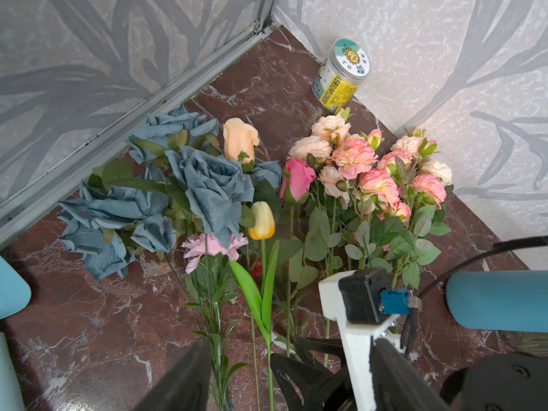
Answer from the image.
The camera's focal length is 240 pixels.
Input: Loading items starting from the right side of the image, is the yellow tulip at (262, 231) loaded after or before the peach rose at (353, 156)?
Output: after
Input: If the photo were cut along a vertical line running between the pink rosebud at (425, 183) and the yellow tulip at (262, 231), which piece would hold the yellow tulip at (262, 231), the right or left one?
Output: left
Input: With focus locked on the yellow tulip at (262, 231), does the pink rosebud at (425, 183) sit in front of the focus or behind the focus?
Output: behind the focus
